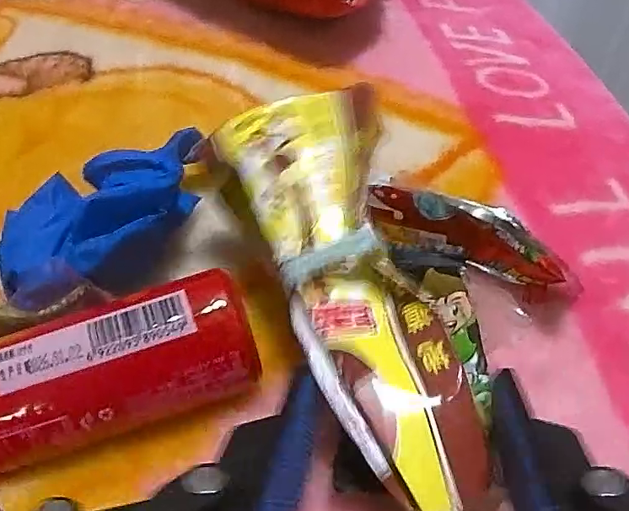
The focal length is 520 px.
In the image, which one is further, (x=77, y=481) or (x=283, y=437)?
(x=77, y=481)

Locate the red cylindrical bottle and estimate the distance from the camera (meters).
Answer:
(98,368), 0.117 meters

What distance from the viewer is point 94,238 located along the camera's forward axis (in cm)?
13.3

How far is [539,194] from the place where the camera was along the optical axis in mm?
211

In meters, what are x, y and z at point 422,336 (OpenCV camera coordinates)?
(0.024, 0.018, 0.114)

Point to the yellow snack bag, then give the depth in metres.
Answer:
[325, 225], 0.125 metres

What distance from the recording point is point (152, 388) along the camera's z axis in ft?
0.402

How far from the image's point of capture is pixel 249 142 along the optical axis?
0.451 ft

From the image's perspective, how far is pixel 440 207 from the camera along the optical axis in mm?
171

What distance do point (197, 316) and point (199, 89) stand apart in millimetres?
154

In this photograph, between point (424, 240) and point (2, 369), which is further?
point (424, 240)

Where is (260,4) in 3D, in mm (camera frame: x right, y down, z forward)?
(-39, -157, 301)

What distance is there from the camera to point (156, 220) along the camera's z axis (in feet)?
0.473

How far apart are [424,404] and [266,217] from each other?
60mm

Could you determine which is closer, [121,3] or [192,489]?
[192,489]

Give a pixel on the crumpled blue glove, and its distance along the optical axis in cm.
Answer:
[98, 225], 13.6 cm

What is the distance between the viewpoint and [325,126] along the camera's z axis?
0.454 feet

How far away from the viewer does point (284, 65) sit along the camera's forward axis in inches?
10.37

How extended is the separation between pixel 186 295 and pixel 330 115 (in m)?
0.062

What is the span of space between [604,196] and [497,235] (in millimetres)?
94
